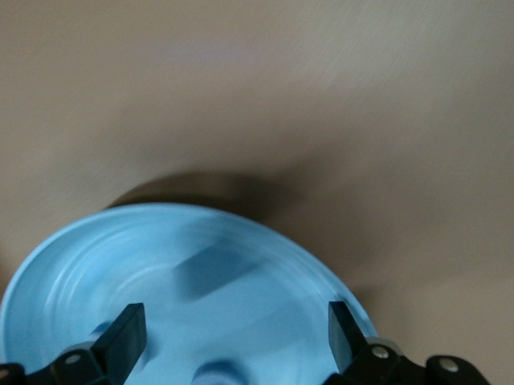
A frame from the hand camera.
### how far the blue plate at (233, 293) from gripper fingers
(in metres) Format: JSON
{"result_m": 0.009}

